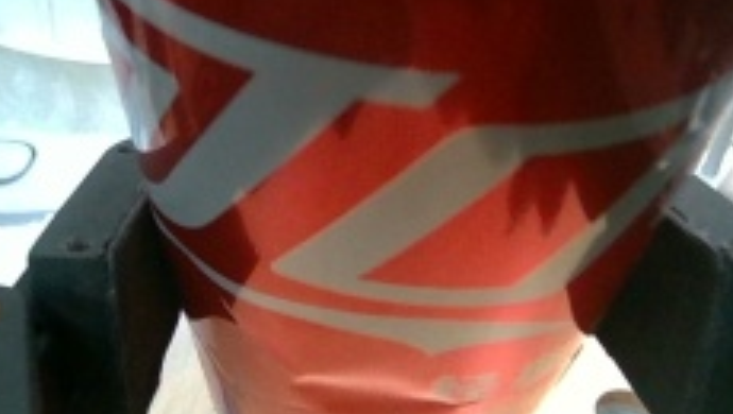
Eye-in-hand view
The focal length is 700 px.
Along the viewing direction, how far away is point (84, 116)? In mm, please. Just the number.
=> 372
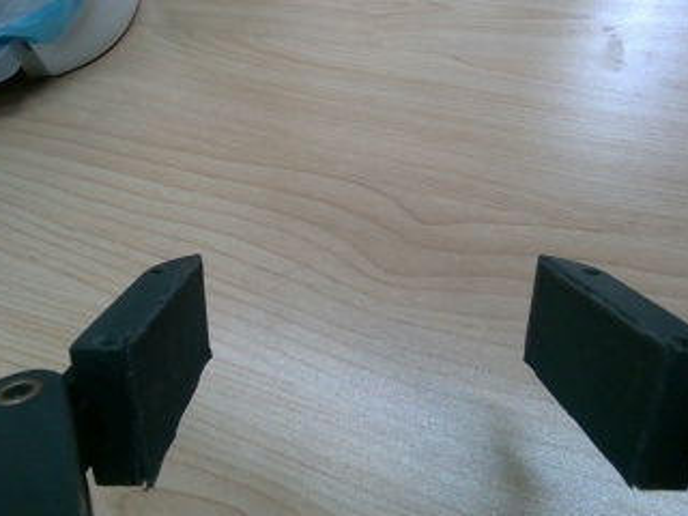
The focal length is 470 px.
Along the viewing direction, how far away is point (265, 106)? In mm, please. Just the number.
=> 230
